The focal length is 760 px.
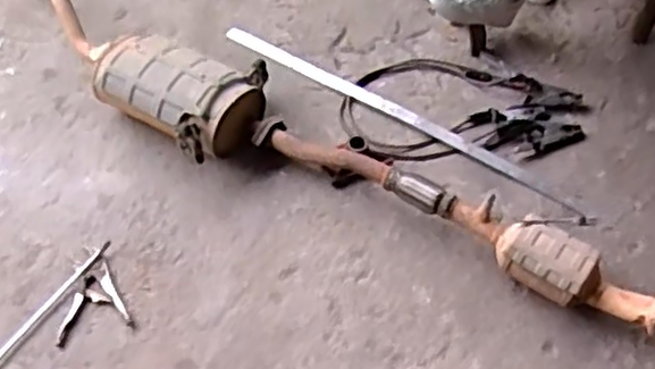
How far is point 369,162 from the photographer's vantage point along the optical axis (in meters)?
1.65

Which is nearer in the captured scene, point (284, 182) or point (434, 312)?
point (434, 312)

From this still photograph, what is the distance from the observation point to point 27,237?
1741 millimetres

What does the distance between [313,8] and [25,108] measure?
2.568ft

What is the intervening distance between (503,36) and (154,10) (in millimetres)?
929

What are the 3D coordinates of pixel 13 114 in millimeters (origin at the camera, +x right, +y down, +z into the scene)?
(-786, -175, 1915)

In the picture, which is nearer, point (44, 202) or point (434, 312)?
point (434, 312)

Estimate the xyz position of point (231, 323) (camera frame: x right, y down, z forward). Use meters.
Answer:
(-0.204, 0.294, 1.602)

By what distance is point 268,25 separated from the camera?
2.02 meters

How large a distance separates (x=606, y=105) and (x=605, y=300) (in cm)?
54.3

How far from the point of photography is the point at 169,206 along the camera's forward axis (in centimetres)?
176.1

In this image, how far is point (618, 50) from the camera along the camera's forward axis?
6.223 ft

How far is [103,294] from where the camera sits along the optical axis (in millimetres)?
1620

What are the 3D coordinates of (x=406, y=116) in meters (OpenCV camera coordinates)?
(0.190, -0.162, 1.817)

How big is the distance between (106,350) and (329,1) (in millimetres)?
1071

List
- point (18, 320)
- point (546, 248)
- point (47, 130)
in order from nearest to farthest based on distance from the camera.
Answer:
1. point (546, 248)
2. point (18, 320)
3. point (47, 130)

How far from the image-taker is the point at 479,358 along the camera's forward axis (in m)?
1.50

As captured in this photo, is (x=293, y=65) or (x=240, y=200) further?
(x=293, y=65)

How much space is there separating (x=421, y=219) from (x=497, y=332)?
1.007ft

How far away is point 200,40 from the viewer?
198.4cm

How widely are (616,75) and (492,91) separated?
31.3cm

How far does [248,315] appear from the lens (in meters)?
1.61

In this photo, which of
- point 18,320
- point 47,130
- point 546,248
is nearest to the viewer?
point 546,248
